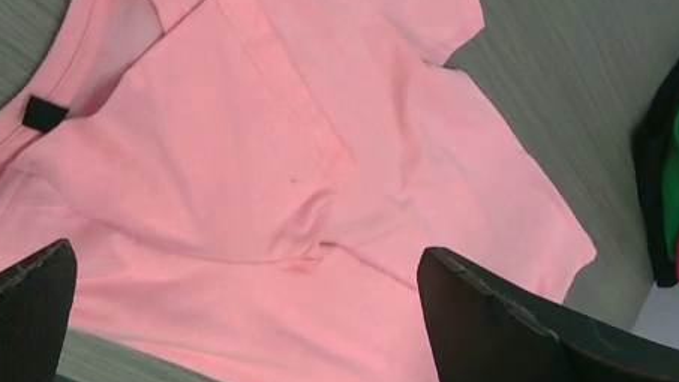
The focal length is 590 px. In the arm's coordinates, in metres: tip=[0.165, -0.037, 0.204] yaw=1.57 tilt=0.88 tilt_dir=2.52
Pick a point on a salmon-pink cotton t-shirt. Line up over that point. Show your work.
Salmon-pink cotton t-shirt: pixel (258, 159)
Going straight down, the gripper lands at: (42, 160)
Offset right in the picture ≈ 0.136 m
Offset up in the picture ≈ -0.012 m
Picture right, in the arm's axes = (cos(yaw), sin(yaw)) = (cos(1.57), sin(1.57)) = (0.001, 1.000)
Picture up, in the arm's axes = (-sin(yaw), cos(yaw)) = (-1.000, 0.001)
Move = offset right × picture right + offset up × picture up = 0.136 × (0.001, 1.000) + (-0.012) × (-1.000, 0.001) = (0.012, 0.136) m
Target = tip + move = (0.165, -0.037) + (0.012, 0.136) = (0.177, 0.099) m
Distance to move = √(0.012² + 0.136²) = 0.137 m
Lined up before moving (within 0.02 m)? 0.137 ≥ 0.02, so no
